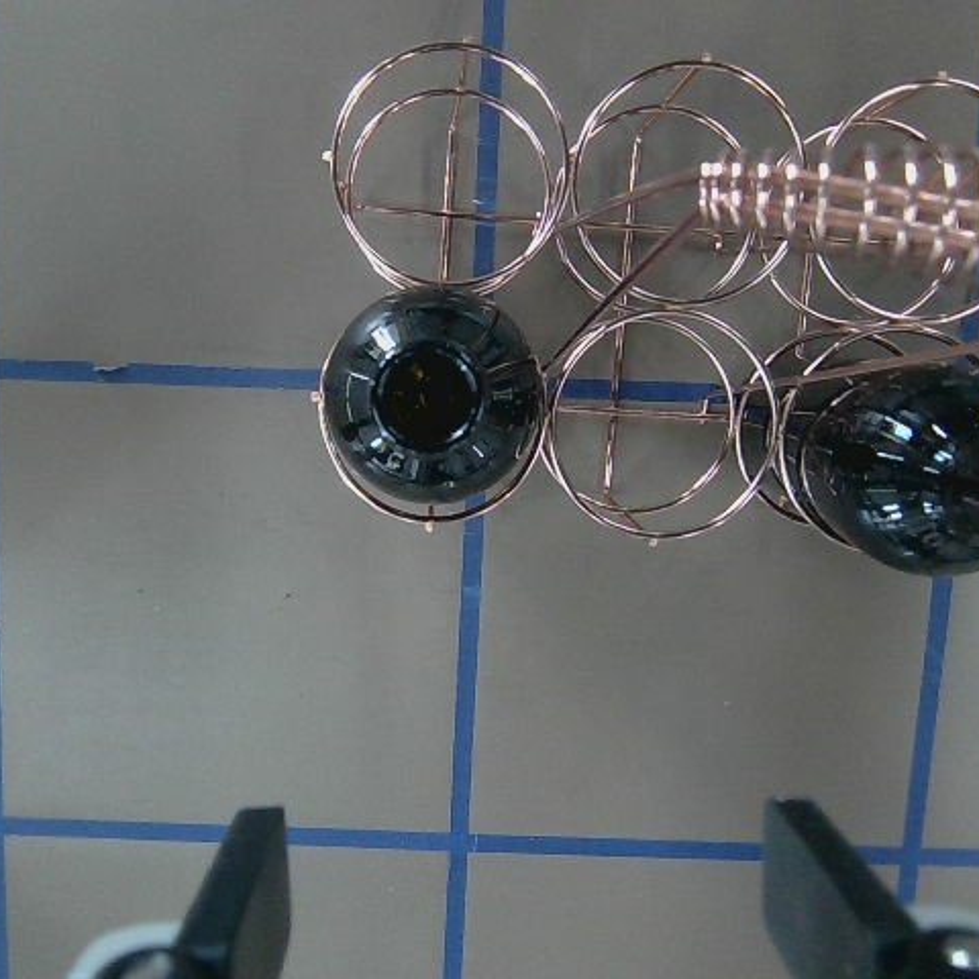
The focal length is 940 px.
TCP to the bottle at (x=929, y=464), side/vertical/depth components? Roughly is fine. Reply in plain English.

The hand-frame displacement from the fingertips to the bottle at (x=929, y=464) is 135 mm right, 54 mm up and 135 mm forward.

